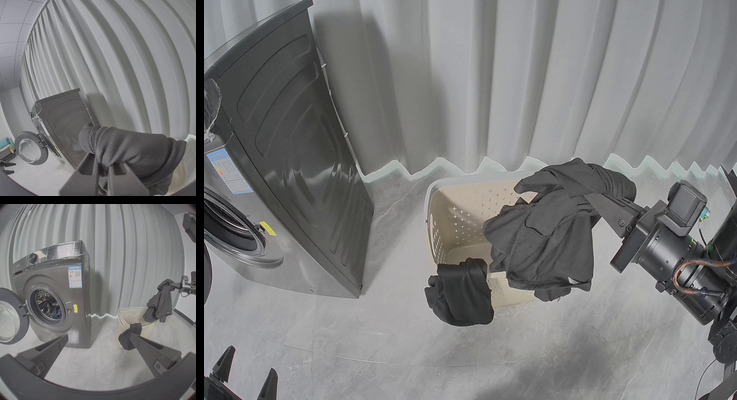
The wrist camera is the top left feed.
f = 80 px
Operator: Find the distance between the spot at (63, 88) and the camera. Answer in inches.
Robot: About 42.7 inches.
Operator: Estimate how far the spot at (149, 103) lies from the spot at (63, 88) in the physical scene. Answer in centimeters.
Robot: About 106.5 centimeters.
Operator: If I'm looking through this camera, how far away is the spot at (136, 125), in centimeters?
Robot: About 70.0 centimeters.
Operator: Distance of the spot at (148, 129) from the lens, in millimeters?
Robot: About 660 millimeters.
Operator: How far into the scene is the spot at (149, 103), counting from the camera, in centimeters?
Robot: About 59.1 centimeters.
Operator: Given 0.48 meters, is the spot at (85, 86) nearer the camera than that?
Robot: No.
